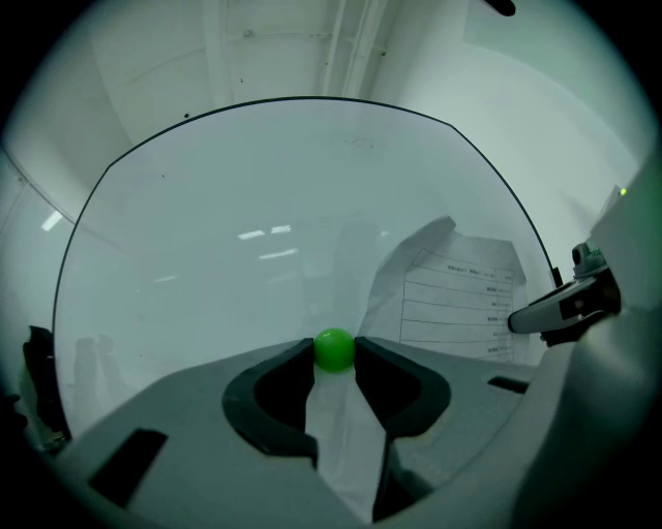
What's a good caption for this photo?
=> A wrist camera's view of a gripper with a small green item between its dark jaws, facing a whiteboard.
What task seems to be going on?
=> Handling a small round object at a whiteboard
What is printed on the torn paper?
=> A lined table with small text
Along the camera's viewing axis, how much farther is the point at (458,203) than the point at (349,358)? (in m) Digits only.
=> 0.078
